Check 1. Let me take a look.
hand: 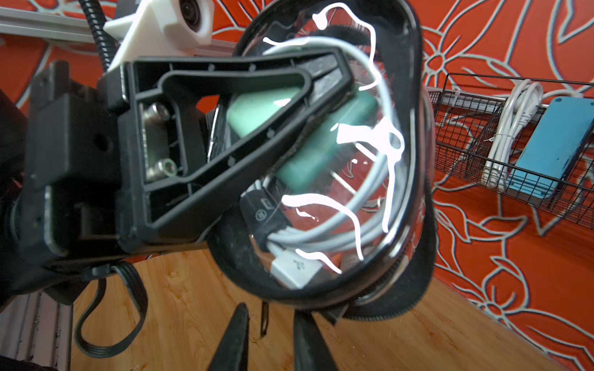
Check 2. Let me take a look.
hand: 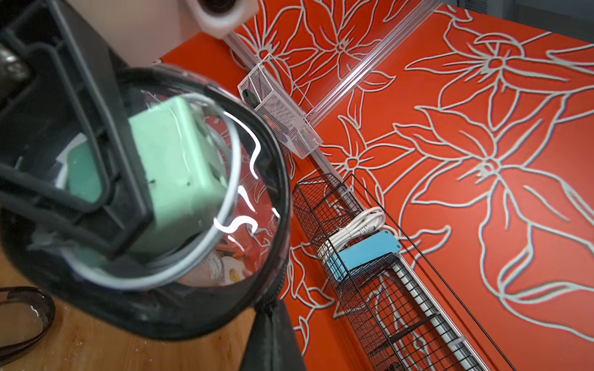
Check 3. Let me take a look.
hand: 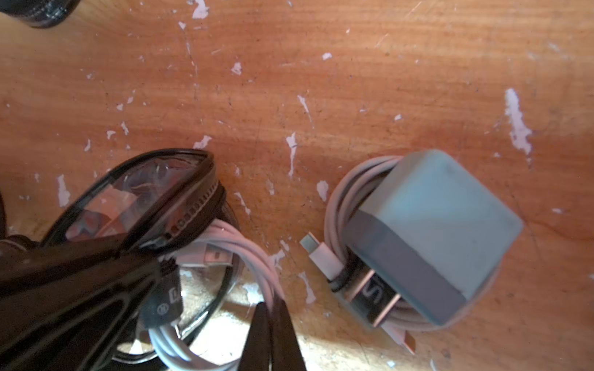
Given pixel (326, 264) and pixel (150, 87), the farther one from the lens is pixel (150, 87).
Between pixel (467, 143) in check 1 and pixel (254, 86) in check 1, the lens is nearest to pixel (254, 86) in check 1.
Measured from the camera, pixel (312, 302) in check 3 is 13 centimeters away.
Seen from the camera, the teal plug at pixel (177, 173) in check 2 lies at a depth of 7 centimeters.
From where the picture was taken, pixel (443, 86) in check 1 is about 60 centimeters away.
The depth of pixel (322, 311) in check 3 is 13 centimeters.
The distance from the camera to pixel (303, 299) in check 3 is 13 centimeters.
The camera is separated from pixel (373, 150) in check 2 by 72 centimeters.
